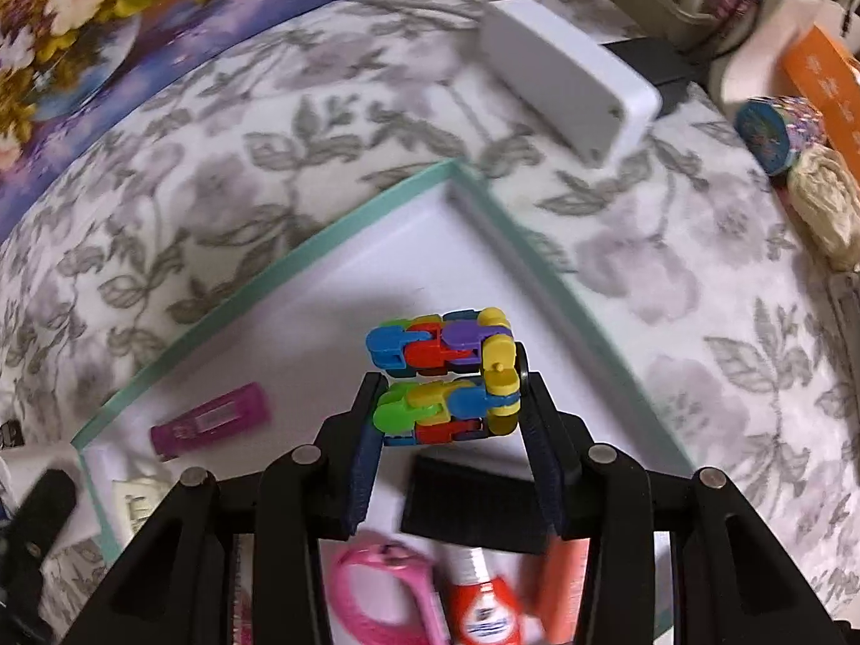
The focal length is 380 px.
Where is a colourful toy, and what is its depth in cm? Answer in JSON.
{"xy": [466, 341], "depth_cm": 9.9}
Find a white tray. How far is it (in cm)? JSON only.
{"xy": [431, 246], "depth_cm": 18.0}
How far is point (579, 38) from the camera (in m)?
0.163
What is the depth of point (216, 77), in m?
0.242
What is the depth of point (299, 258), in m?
0.156
